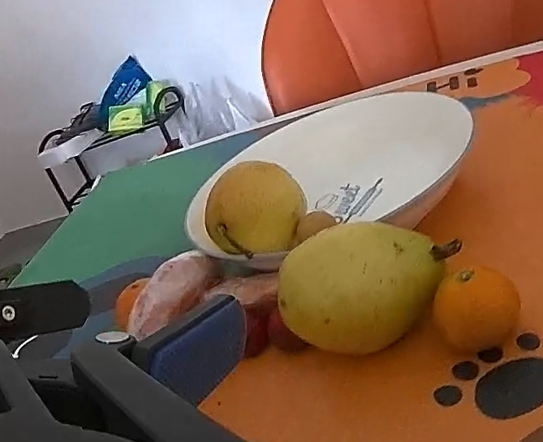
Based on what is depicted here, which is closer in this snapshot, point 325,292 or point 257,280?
point 325,292

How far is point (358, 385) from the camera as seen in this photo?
27.2cm

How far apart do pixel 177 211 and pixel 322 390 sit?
0.296 meters

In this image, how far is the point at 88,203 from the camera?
67.7cm

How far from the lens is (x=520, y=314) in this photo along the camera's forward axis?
0.261 metres

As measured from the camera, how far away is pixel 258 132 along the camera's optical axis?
641 mm

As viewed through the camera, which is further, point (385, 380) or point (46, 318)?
point (385, 380)

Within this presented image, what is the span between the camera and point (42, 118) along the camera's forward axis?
2488 millimetres

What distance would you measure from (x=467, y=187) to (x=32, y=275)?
0.415m

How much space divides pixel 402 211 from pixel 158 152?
1.937 metres

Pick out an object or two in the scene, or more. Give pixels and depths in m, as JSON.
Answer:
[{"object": "small orange", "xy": [476, 306], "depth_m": 0.241}, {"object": "green-yellow pear", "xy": [358, 286], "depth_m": 0.257}, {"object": "yellow pear", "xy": [254, 206], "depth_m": 0.349}, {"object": "white bowl", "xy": [411, 132], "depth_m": 0.423}]

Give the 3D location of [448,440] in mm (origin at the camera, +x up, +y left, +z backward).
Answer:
(-89, -66, -223)

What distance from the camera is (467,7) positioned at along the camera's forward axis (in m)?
0.761

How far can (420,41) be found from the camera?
2.655 ft

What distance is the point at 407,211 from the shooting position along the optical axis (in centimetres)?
31.6

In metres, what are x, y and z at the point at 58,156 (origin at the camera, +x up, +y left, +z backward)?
(0.221, 0.825, -2.211)

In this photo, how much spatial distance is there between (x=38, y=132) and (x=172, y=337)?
2664 millimetres
